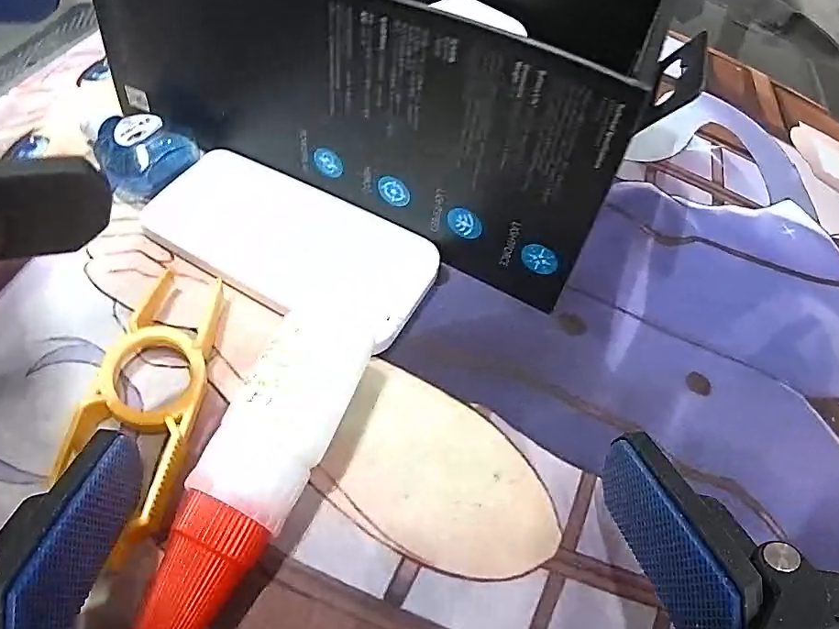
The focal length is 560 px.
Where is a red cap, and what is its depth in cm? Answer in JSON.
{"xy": [216, 542], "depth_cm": 9.3}
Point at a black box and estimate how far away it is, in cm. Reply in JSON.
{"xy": [267, 16], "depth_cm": 13.1}
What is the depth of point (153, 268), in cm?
15.6
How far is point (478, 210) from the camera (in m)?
0.140
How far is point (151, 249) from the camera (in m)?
0.160
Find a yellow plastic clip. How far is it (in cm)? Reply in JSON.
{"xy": [104, 405], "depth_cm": 12.5}
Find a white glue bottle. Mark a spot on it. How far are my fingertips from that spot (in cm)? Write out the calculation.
Where the fingertips would meet: at (376, 436), depth ≈ 12.9 cm
White glue bottle: at (252, 471), depth ≈ 10.1 cm
Ahead = object depth - fingertip depth = 10.1 - 12.9 = -2.8 cm
Right of the fingertips ≈ -2.4 cm
Down from the fingertips ≈ 0.0 cm
Total distance = √(ahead² + right² + down²) = √((-2.8)² + (-2.4)² + 0.0²) = 3.7 cm
